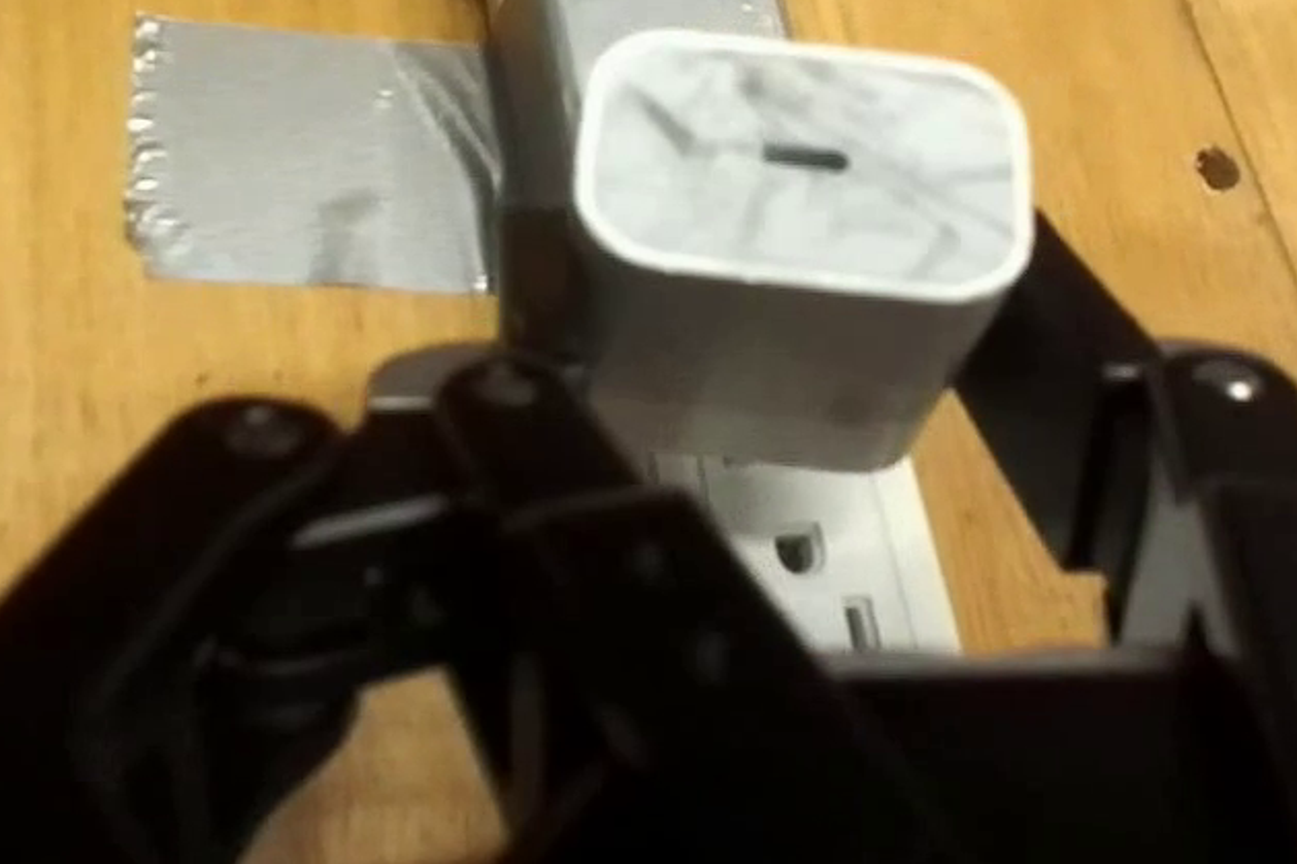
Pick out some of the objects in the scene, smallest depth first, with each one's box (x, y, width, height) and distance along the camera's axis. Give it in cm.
white power strip: [652, 456, 309, 198], 20.3 cm
silver duct tape: [126, 16, 373, 277], 24.0 cm

